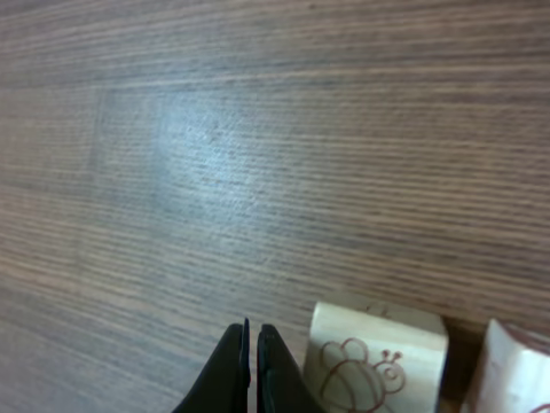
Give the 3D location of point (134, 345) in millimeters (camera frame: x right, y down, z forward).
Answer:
(-57, 57, 147)

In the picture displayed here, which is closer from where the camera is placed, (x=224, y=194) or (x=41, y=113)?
(x=224, y=194)

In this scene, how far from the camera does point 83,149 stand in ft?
0.55

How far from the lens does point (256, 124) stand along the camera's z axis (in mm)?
137

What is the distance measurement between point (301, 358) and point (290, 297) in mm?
20

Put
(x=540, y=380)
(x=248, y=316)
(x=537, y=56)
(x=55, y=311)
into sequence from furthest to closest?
(x=55, y=311) → (x=248, y=316) → (x=537, y=56) → (x=540, y=380)

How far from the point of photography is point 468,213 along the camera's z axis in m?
0.11

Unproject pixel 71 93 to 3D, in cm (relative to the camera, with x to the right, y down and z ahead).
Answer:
(-9.8, -5.4, 17.2)

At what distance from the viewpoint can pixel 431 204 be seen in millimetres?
114

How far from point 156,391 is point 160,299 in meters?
0.04

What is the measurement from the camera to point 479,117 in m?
0.11

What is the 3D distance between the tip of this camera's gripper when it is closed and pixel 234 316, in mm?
40

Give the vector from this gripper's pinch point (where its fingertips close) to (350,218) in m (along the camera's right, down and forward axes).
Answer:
(0.030, -0.031, 0.028)

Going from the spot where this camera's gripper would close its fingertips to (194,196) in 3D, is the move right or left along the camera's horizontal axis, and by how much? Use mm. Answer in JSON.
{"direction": "left", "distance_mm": 26}

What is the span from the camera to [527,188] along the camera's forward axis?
0.11 m

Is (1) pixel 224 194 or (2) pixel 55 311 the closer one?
(1) pixel 224 194

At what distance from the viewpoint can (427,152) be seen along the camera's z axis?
0.12m

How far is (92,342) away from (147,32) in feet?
0.45

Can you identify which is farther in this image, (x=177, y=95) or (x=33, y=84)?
(x=33, y=84)

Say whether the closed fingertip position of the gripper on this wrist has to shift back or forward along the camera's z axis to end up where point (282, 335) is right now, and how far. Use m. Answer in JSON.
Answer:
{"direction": "forward", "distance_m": 0.032}

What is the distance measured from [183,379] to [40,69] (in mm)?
166

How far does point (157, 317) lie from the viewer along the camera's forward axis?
0.14m

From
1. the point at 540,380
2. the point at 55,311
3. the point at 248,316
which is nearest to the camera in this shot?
the point at 540,380

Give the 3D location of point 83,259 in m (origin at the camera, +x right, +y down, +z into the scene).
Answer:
(-0.086, 0.024, 0.161)

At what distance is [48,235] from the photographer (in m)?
0.17

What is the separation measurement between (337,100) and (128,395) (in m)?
0.14

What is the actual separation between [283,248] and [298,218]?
1.2 cm
